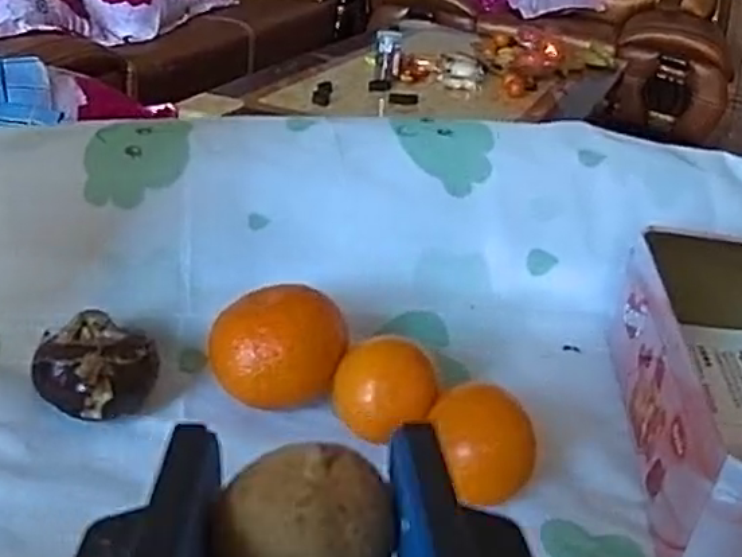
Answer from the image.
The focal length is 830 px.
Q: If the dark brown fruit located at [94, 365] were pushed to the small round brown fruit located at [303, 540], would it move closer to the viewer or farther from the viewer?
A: closer
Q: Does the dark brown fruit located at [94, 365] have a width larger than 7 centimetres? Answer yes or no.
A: no
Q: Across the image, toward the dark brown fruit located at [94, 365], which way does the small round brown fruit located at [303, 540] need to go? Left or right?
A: left
